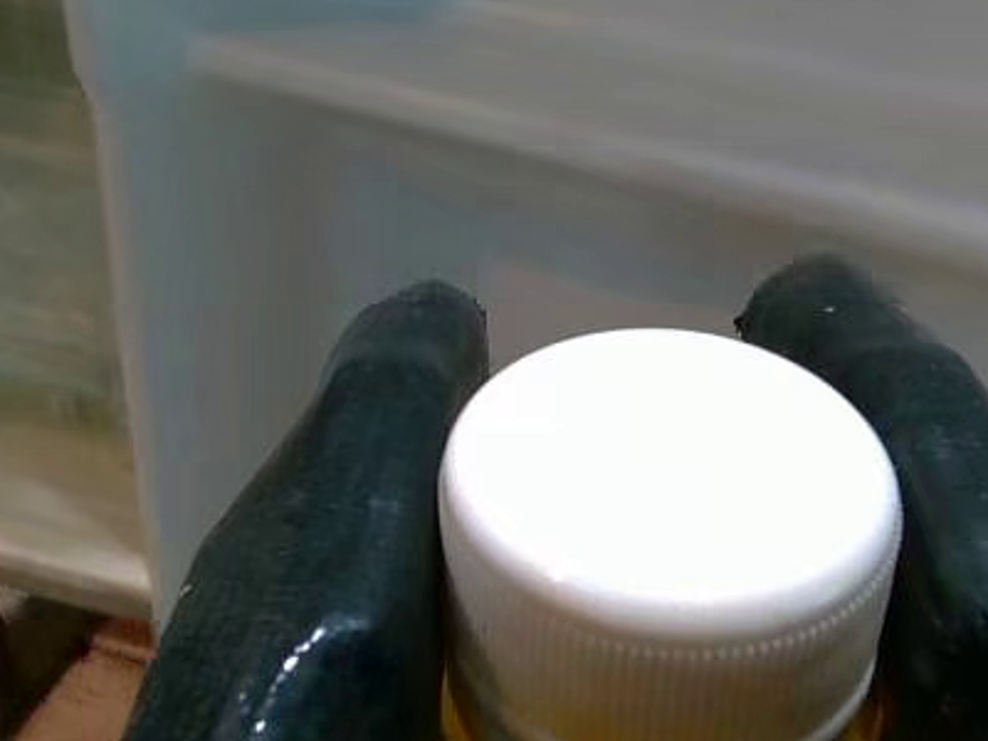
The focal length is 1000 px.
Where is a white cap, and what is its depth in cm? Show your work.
Position in the image: (673, 510)
Endpoints: (450, 579), (887, 579)
Span in the image = 887 − 450 = 437 px
Physical span ≈ 2.6 cm
Depth = focal length × physical span / span in the image = 1000 × 2.6 / 437 = 5.9 cm
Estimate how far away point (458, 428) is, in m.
0.07
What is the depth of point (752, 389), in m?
0.07
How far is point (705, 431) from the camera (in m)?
0.07
